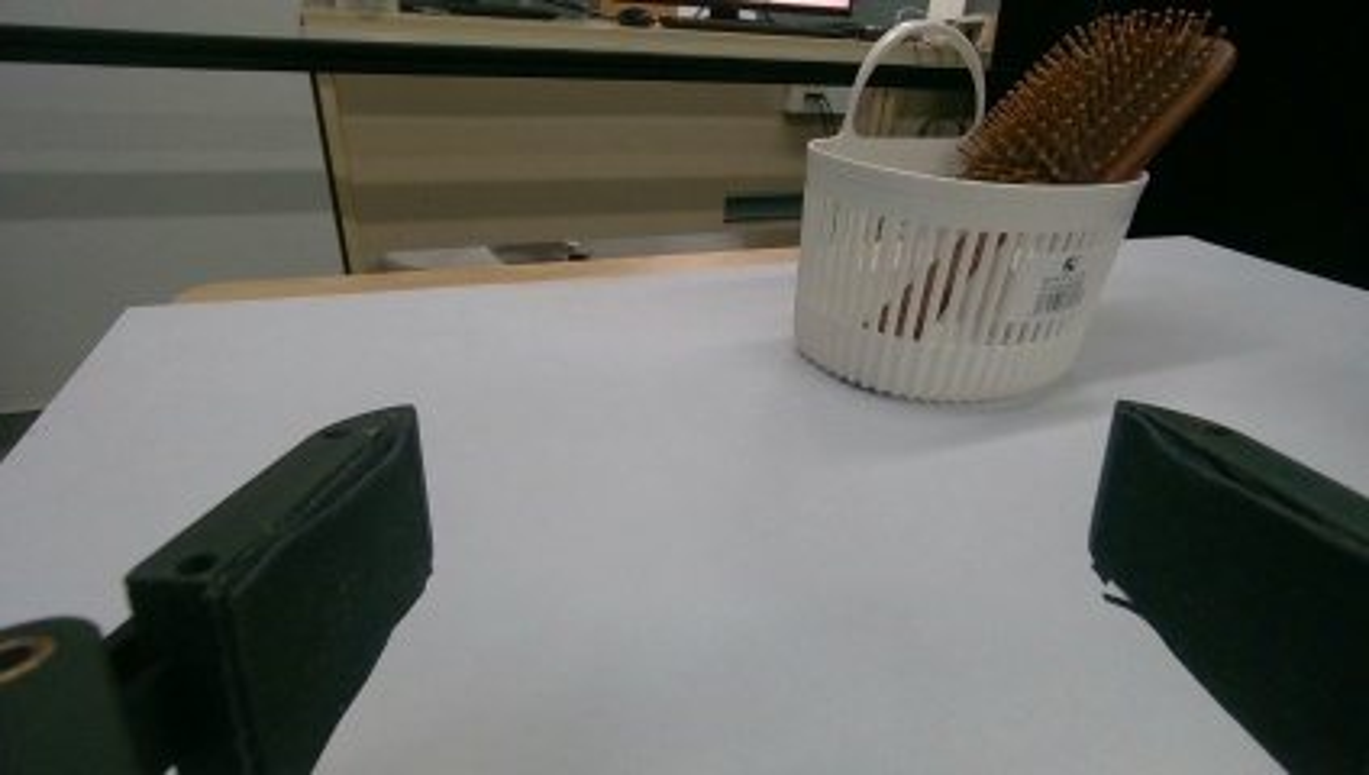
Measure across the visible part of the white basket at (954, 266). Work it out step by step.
Actual size ≈ 13.5 cm
Edges: (801, 237), (1095, 302)
Size in the image = √((1095 − 801)² + (302 − 237)²) = 301 px
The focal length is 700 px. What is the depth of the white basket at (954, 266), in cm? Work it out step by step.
Distance = focal length × actual size ÷ size in the image = 700 × 13.5 ÷ 301 = 31.4 cm
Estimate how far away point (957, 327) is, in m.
0.299
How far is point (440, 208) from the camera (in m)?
1.375
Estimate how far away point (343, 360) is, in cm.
32.9
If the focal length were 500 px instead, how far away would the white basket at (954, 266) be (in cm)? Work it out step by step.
Distance = focal length × actual size ÷ size in the image = 500 × 13.5 ÷ 301 = 22.4 cm
